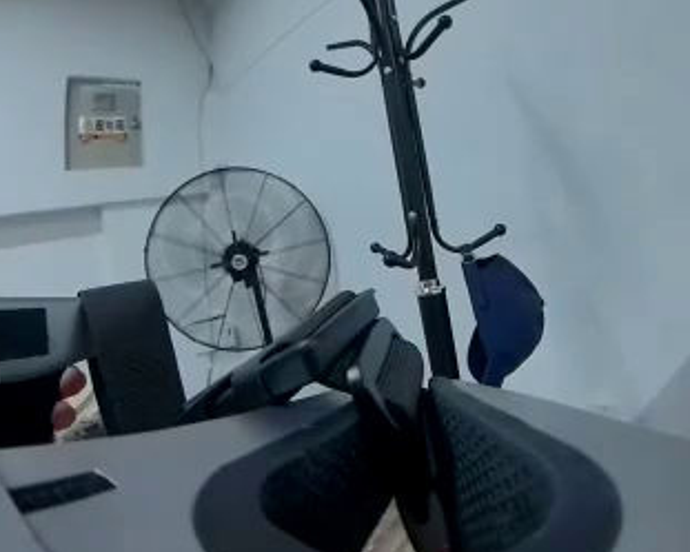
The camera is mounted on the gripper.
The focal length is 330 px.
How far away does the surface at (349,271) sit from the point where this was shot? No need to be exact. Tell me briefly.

The depth is 156 centimeters.

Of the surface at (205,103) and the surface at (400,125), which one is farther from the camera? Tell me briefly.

The surface at (205,103), I'd say.

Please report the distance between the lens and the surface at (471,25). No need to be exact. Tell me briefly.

Roughly 88 centimeters from the viewpoint.

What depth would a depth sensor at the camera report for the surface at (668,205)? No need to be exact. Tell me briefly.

62 centimeters, roughly.

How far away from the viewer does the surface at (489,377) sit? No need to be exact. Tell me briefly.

Estimated at 54 centimeters.

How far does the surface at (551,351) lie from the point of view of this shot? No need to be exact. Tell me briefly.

About 96 centimeters.

